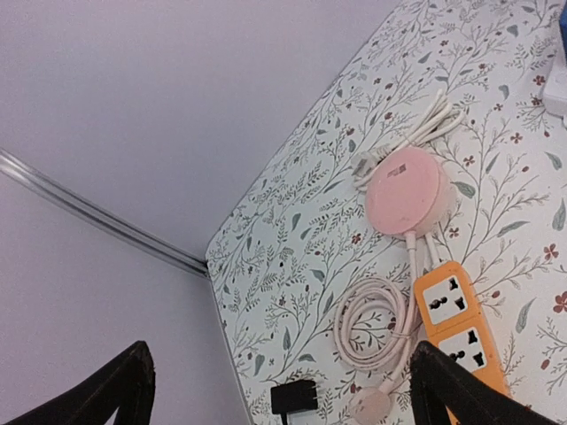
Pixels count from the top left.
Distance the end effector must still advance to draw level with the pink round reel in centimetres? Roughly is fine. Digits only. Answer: 21
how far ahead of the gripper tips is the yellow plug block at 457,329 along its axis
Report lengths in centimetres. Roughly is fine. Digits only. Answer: 8
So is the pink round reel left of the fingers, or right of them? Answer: right
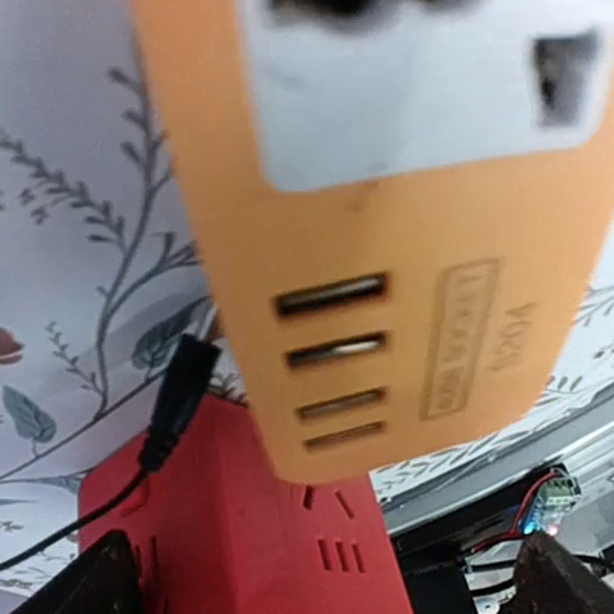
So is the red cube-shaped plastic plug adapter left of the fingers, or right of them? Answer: left
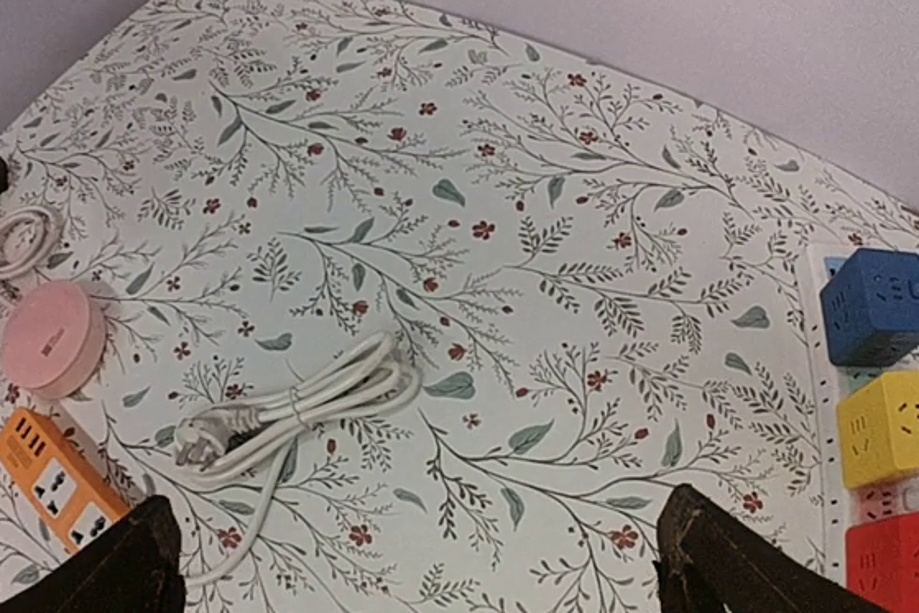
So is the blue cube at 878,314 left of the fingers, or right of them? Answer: right
